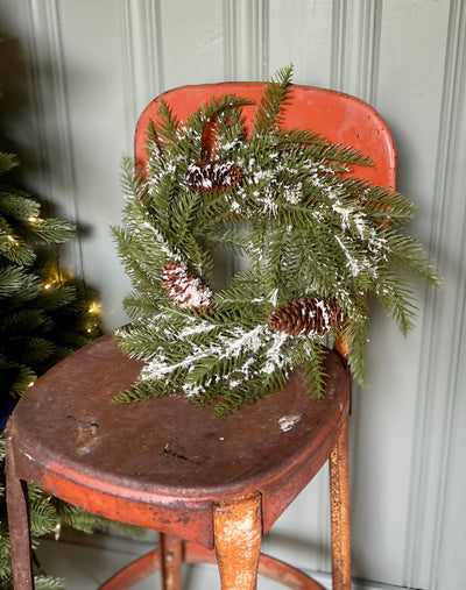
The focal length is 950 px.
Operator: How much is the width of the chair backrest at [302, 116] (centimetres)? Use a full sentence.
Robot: Measured across, the chair backrest at [302, 116] comes to 29.5 centimeters.
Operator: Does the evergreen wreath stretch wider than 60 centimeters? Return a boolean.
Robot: False
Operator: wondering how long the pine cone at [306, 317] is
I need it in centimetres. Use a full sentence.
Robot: Tip to tip, the pine cone at [306, 317] measures about 7.4 centimeters.
